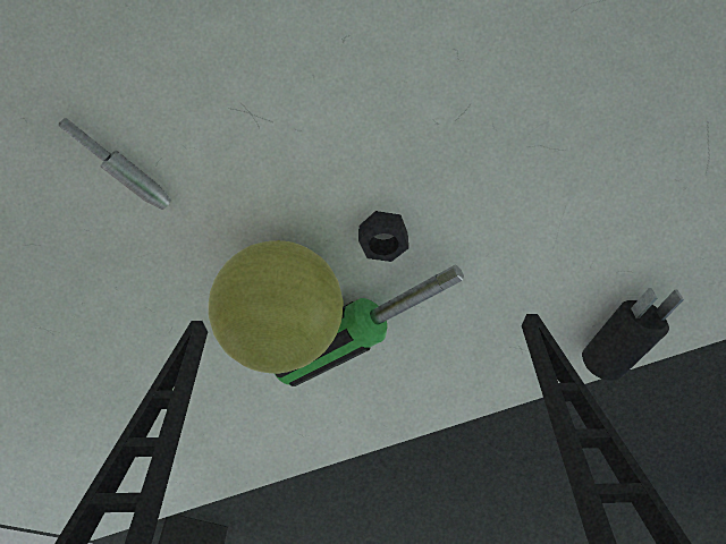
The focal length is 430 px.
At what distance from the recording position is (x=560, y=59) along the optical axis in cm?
13.6

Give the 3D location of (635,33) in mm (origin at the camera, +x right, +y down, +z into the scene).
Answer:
(83, -73, 130)

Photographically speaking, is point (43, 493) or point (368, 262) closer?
point (368, 262)

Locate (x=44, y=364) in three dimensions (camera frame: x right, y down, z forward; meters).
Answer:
(-0.210, 0.061, 0.282)

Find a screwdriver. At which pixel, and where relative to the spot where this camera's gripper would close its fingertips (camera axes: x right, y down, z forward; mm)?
(369, 325), offset (3, 9, 65)

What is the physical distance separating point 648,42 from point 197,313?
22.9cm

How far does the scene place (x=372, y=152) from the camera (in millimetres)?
162

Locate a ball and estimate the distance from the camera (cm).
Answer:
(275,306), 15.8 cm

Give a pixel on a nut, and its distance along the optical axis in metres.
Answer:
(383, 245), 0.192 metres

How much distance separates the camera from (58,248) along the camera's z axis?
0.203m

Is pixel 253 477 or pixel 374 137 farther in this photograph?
pixel 253 477

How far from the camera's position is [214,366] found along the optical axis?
0.919ft

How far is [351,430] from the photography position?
0.350m

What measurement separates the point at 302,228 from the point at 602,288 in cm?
15.3

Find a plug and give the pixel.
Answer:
(120,168)

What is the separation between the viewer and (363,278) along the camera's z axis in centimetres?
21.4

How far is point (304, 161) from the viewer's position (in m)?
0.165

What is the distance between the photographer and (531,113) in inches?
5.89

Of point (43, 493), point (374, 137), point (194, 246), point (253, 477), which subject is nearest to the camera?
point (374, 137)

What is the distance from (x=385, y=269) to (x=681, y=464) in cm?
252.7

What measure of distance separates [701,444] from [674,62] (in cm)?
234.6
